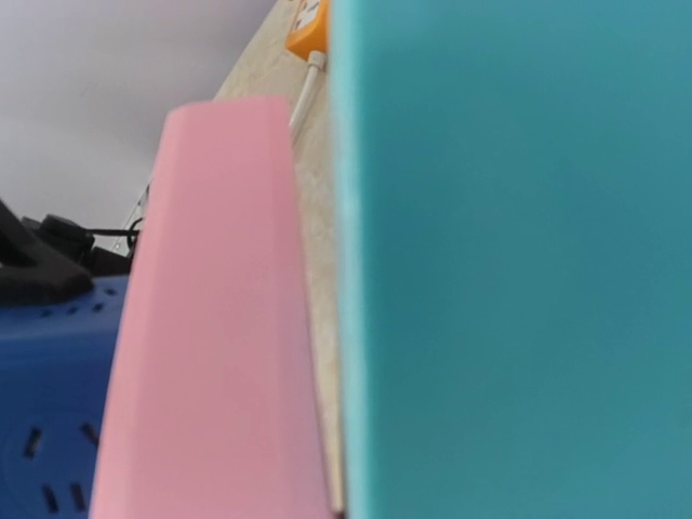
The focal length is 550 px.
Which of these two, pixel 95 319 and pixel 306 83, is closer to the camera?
pixel 95 319

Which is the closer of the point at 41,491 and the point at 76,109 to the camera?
the point at 41,491

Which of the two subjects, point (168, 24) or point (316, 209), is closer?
point (316, 209)

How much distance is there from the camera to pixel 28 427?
0.104m

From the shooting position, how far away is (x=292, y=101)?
443mm

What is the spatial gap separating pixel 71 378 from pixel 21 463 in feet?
0.074

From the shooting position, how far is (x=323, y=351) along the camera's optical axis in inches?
11.40

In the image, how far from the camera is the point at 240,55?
2.032 ft

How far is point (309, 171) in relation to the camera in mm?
373

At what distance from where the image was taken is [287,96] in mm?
455

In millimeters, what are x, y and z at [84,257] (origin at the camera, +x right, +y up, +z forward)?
(-263, 2, 536)

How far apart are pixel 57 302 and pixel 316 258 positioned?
0.205m

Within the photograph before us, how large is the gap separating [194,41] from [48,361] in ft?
1.999

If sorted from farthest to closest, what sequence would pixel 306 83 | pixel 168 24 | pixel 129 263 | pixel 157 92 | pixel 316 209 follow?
pixel 157 92 > pixel 168 24 > pixel 129 263 > pixel 306 83 > pixel 316 209

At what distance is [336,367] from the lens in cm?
27.3

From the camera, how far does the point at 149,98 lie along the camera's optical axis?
0.666 m

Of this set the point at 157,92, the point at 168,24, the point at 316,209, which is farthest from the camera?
the point at 157,92

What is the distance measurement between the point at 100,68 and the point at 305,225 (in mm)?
441

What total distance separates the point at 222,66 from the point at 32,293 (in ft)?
1.933

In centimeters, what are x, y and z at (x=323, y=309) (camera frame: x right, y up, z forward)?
(-0.9, -2.7, 30.3)

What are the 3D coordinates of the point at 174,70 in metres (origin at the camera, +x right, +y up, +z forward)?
(-0.206, 0.235, 0.649)

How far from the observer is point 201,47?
636mm
